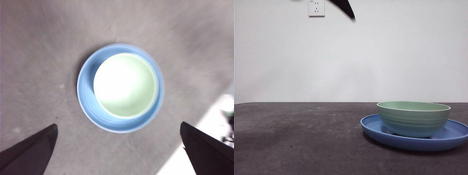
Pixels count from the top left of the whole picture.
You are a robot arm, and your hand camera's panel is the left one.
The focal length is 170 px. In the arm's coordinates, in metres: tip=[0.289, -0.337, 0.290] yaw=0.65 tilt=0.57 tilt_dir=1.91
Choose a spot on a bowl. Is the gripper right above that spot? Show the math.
Bowl: at (126, 84)
Going straight down, the gripper lands at: (98, 121)
Error right in the picture ≈ 0.065 m
Error up in the picture ≈ 0.086 m
Picture right, in the arm's axes = (cos(yaw), sin(yaw)) = (cos(0.65), sin(0.65)) = (0.796, 0.605)
Picture up, in the arm's axes = (-sin(yaw), cos(yaw)) = (-0.605, 0.796)
Move = error right × picture right + error up × picture up = 0.065 × (0.796, 0.605) + 0.086 × (-0.605, 0.796) = (0.000, 0.108) m
New position = tip + move = (0.289, -0.337) + (0.000, 0.108) = (0.289, -0.229) m
Distance to move = √(0.000² + 0.108²) = 0.108 m
Lined up (within 0.02 m)? 0.108 ≥ 0.02, so no
